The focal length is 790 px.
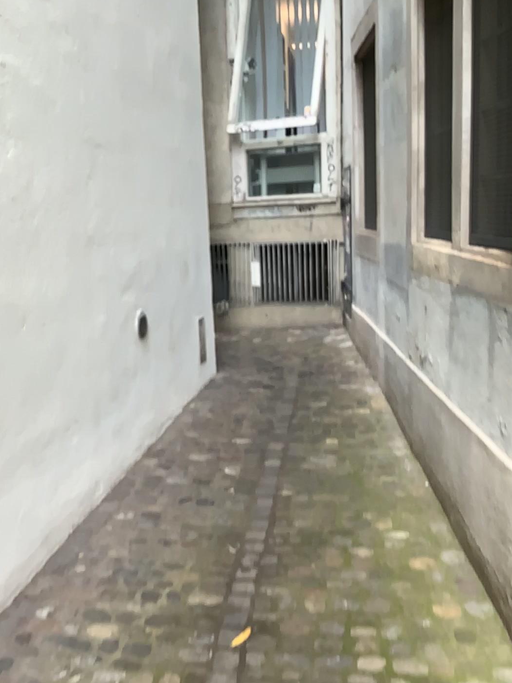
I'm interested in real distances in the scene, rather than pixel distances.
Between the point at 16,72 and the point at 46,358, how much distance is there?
1.10 m

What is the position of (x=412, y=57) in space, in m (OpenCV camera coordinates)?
(0.75, -1.35, 3.82)

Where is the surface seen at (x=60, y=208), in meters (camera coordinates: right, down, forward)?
(-0.82, -0.56, 3.28)

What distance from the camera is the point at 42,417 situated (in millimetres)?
3124

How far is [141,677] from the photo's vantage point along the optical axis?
240 cm

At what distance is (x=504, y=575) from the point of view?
2.50 m

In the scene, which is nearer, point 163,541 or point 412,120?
point 163,541

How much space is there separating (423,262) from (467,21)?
102 cm

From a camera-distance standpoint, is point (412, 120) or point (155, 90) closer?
point (412, 120)

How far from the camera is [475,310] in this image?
2841 millimetres

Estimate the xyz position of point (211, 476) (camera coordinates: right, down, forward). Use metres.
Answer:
(-0.22, 0.66, 3.90)

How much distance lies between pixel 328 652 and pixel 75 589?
0.97 metres

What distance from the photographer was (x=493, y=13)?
9.22 ft

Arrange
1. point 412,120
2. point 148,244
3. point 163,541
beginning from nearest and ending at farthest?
1. point 163,541
2. point 412,120
3. point 148,244

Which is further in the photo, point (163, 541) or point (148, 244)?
point (148, 244)

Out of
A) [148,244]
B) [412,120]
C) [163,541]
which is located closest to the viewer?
[163,541]

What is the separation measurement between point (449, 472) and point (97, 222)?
6.28 ft

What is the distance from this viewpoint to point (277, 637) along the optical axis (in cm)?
259

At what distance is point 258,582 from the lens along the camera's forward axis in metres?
2.92

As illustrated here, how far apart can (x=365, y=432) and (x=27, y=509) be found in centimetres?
204

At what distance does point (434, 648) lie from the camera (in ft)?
8.21

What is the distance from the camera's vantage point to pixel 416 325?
3925 mm

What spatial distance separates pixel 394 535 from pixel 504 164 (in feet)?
4.91
